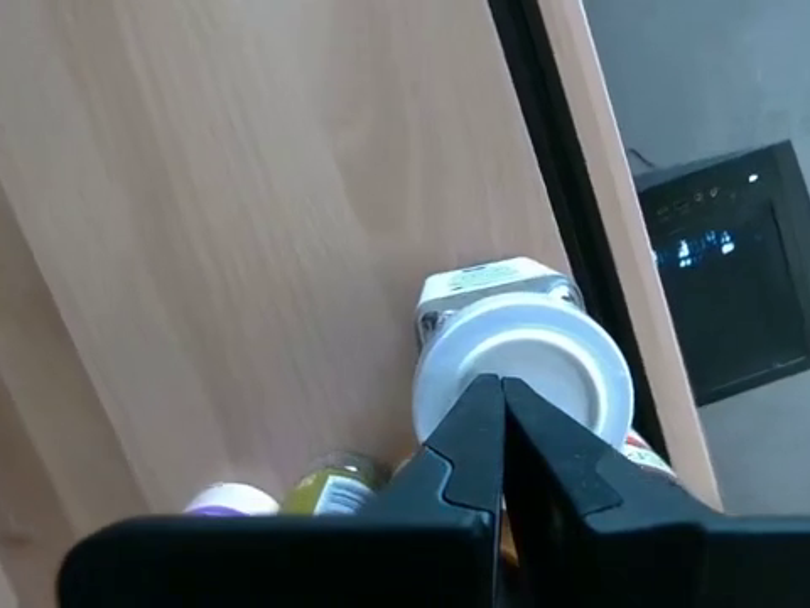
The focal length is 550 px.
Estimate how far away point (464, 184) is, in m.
0.20
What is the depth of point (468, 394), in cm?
9.6
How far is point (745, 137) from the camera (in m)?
1.01
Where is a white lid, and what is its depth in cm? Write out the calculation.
Location: (518, 335)
Opposite edges: (418, 365), (628, 370)
Size in the image = sqrt((628 - 418)^2 + (370 - 365)^2) = 210 px
Actual size: about 4.2 cm
Depth = focal length * actual size / size in the image = 550 * 4.2 / 210 = 11.0 cm
